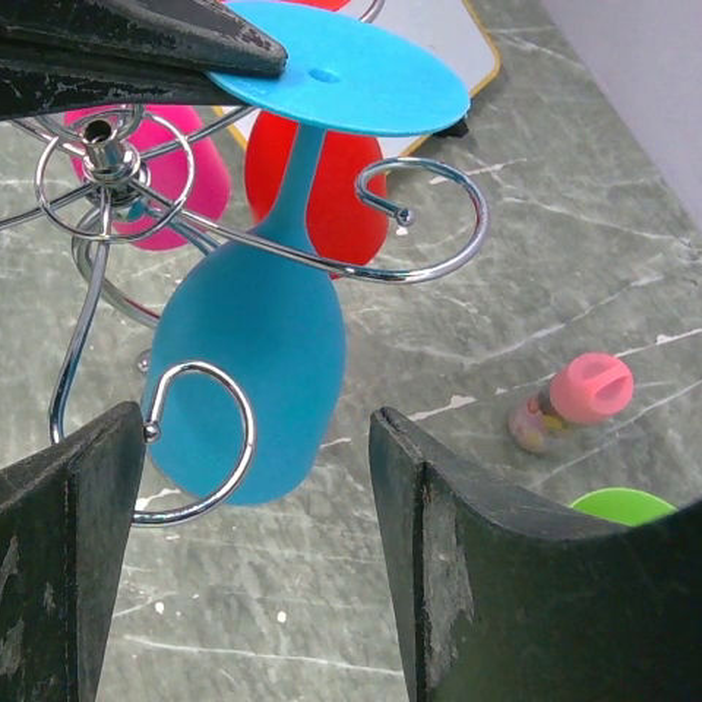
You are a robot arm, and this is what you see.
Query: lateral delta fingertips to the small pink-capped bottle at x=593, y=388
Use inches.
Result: 7.8 in to the right
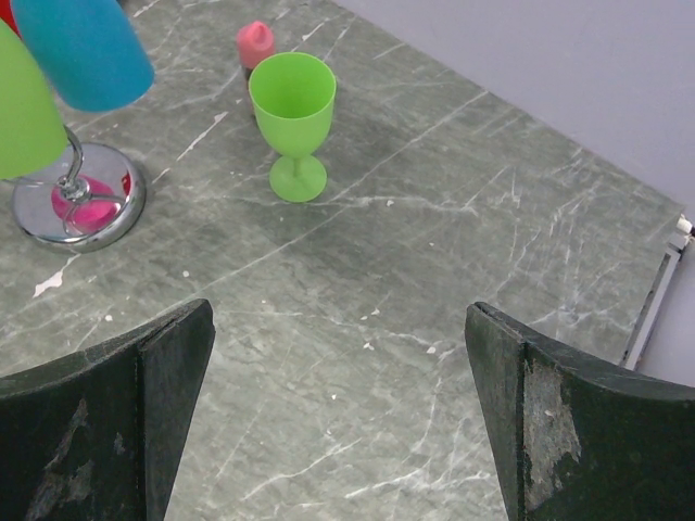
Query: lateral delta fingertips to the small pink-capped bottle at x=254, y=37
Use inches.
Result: 4.4 in to the left
